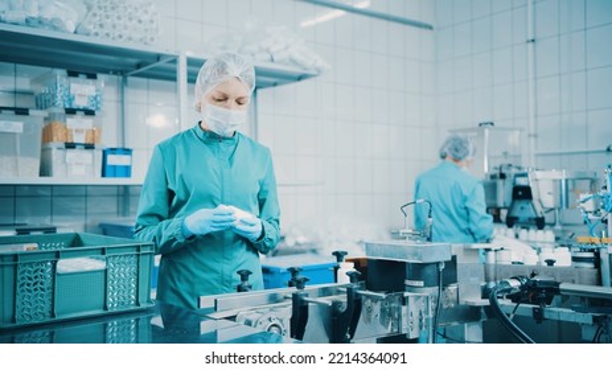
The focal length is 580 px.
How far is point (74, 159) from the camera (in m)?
2.541
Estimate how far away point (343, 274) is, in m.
1.711
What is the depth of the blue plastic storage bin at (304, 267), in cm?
287.5
